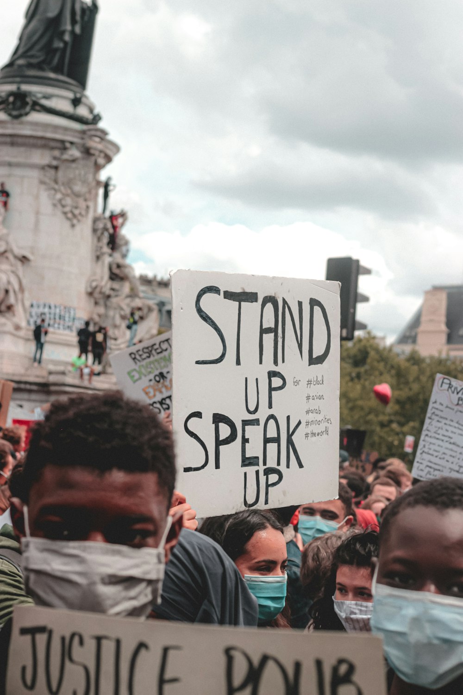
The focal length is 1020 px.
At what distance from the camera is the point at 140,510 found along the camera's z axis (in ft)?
6.46

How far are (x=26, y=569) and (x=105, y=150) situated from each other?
91.7ft

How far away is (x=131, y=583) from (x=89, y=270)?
28224 mm

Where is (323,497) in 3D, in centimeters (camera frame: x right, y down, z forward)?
(35, 58, 394)

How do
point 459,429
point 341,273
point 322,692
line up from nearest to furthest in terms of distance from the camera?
point 322,692
point 459,429
point 341,273

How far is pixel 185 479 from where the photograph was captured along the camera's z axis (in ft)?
11.3

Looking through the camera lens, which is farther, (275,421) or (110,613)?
(275,421)

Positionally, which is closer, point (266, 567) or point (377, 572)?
point (377, 572)

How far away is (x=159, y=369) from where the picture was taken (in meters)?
7.41

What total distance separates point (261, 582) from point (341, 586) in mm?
297

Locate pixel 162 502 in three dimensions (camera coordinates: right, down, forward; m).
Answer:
(-0.14, 0.31, 2.05)

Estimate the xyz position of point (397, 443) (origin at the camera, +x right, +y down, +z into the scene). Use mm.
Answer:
(8079, 4663, 49531)

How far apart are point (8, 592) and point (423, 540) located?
126cm

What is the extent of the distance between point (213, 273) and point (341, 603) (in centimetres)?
127

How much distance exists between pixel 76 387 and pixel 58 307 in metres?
3.07

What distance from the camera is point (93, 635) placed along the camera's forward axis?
5.68 ft

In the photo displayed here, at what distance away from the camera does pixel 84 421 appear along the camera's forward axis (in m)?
2.01

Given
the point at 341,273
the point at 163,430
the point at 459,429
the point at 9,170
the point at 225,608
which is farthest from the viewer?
the point at 9,170

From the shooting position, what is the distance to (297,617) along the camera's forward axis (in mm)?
4953

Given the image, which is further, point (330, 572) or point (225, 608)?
point (330, 572)

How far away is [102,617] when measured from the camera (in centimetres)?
172

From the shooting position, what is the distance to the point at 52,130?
2797 cm

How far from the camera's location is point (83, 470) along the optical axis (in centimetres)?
196
